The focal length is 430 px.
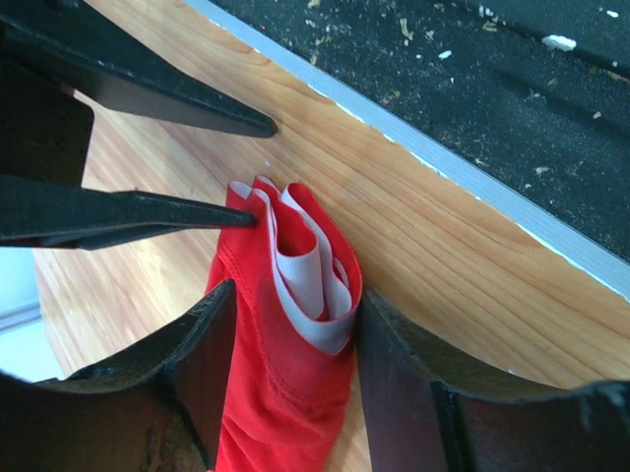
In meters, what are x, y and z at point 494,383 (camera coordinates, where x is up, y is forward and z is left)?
(-0.024, 0.070, -0.029)

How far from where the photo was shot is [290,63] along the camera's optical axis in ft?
0.541

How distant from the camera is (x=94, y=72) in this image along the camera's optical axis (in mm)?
130

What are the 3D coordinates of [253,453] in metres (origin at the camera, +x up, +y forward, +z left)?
(-0.093, 0.179, 0.026)

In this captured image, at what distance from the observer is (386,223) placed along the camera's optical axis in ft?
0.470

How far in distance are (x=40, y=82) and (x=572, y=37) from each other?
16.2 cm

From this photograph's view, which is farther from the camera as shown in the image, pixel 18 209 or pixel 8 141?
pixel 8 141

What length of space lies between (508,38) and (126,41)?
11.4 cm

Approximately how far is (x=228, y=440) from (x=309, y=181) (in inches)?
4.74

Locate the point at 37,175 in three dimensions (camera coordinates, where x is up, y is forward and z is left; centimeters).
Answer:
(2.2, 15.4, 10.3)

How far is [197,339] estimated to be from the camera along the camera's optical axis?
0.090m

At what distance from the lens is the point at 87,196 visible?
0.126 meters

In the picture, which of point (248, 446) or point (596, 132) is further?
point (248, 446)

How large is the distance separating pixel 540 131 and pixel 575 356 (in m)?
0.062

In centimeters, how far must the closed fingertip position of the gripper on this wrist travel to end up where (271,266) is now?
1.2

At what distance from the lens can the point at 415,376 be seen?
7.5 centimetres

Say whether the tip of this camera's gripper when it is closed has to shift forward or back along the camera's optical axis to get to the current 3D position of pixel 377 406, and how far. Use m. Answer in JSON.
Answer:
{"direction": "back", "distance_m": 0.043}

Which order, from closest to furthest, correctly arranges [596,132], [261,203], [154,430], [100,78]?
[154,430] < [596,132] < [100,78] < [261,203]

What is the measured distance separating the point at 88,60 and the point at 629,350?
16.4cm

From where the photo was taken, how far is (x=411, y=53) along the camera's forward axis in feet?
0.472

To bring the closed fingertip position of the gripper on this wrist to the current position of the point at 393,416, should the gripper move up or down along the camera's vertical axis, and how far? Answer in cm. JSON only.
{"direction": "down", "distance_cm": 2.0}

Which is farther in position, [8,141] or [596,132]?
[8,141]

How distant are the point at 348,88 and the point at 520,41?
61mm

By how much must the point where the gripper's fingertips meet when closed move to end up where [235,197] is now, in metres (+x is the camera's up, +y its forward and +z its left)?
(0.036, 0.034, 0.028)

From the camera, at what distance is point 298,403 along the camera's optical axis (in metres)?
0.152

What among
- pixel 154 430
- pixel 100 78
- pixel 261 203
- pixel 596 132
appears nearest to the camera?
pixel 154 430

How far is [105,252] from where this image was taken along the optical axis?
37.9 centimetres
